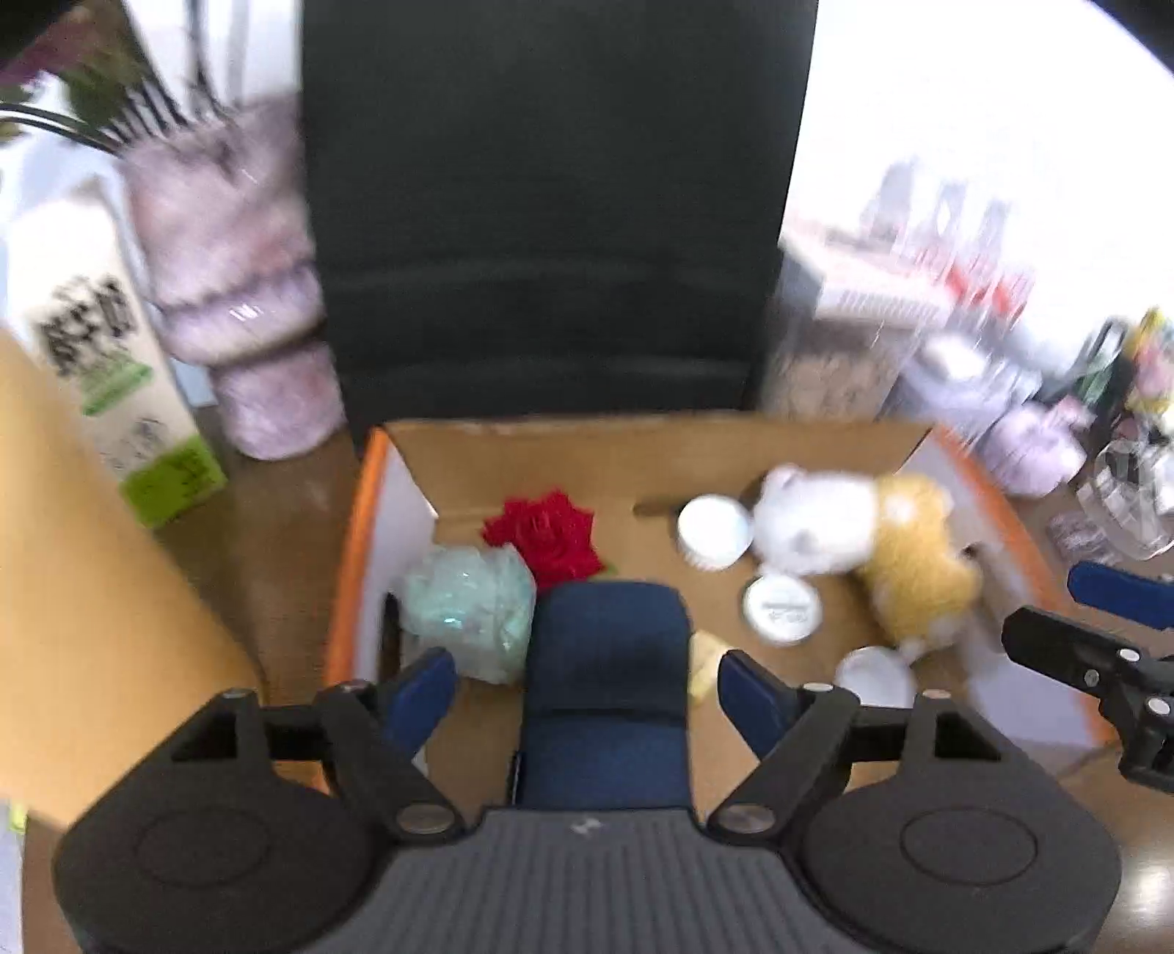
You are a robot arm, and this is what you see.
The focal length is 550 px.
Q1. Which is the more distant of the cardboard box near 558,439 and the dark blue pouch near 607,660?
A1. The cardboard box

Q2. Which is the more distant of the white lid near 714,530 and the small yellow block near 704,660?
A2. The white lid

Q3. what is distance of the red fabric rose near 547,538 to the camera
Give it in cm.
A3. About 25.9 cm

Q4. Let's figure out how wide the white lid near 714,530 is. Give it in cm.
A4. About 4.2 cm

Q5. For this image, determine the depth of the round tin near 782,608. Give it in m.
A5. About 0.266 m

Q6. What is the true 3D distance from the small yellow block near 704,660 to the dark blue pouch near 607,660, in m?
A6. About 0.050 m

